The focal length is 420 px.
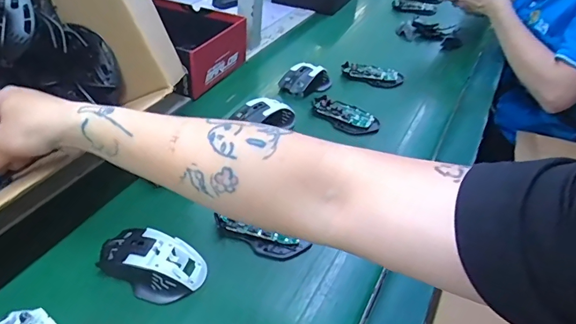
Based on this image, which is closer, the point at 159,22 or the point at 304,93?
the point at 159,22

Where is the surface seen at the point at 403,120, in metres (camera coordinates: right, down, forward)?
(0.189, -0.069, 0.720)

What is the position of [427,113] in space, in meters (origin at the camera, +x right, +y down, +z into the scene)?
(0.235, -0.083, 0.747)

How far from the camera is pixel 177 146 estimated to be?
33.5cm

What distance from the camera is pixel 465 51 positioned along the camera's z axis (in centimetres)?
99.2

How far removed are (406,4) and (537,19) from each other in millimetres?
356

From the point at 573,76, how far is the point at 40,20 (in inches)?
33.25

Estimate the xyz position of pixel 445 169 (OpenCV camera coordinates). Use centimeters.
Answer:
(10.1, 0.5, 28.5)

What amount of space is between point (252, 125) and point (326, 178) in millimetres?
75

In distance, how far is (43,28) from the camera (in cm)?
50.5

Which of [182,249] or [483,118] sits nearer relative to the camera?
[182,249]

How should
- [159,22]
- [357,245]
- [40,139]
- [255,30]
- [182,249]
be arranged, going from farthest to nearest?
1. [255,30]
2. [159,22]
3. [182,249]
4. [40,139]
5. [357,245]

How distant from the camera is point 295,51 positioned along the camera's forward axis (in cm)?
113.6

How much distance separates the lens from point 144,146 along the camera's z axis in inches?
13.43

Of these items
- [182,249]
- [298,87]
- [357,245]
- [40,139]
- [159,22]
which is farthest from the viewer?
[298,87]

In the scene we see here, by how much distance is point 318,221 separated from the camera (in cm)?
31.9

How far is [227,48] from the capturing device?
783 mm

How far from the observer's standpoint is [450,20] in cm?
108.2

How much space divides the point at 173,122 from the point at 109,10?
0.844 feet

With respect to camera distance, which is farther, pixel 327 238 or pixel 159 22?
pixel 159 22

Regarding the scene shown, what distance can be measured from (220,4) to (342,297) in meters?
0.85

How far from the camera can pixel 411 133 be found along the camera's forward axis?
69.0 centimetres

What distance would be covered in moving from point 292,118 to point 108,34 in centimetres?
30.3
